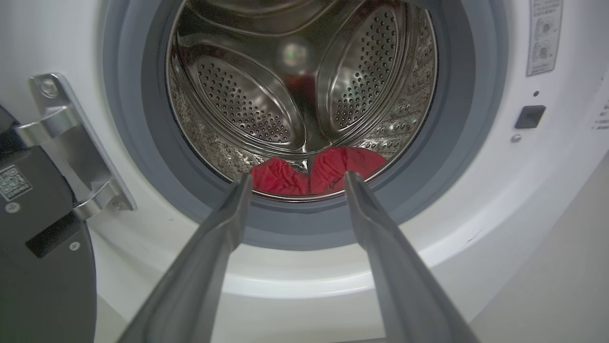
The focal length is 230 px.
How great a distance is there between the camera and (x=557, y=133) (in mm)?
212

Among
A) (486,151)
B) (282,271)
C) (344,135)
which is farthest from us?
(344,135)

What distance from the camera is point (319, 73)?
562mm

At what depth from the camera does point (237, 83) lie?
1.865 feet

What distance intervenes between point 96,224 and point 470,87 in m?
0.393

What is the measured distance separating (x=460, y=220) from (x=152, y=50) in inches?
14.81

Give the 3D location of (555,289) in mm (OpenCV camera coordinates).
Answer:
(612, 302, 523)

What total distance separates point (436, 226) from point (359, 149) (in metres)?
0.211

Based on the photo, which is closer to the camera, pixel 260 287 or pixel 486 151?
pixel 486 151

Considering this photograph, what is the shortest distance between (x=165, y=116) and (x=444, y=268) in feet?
1.291

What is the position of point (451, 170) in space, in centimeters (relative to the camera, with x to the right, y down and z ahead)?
(15.5, 0.6, 24.1)

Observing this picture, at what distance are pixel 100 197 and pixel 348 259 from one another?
0.973 feet

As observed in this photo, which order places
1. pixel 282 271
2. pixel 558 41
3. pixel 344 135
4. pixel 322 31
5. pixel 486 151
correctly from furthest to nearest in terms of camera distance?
1. pixel 344 135
2. pixel 322 31
3. pixel 282 271
4. pixel 486 151
5. pixel 558 41

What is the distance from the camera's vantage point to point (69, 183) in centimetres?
20.3

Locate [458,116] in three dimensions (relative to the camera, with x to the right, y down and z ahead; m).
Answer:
(0.150, -0.047, 0.222)

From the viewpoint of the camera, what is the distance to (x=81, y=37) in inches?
6.42

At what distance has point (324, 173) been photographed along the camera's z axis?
0.448 metres

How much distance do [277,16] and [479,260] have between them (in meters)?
0.555

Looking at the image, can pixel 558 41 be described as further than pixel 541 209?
No

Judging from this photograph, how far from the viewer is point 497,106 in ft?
0.679

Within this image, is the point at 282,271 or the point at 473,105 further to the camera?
the point at 282,271

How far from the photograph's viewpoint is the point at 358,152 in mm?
459

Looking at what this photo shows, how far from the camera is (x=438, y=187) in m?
0.252
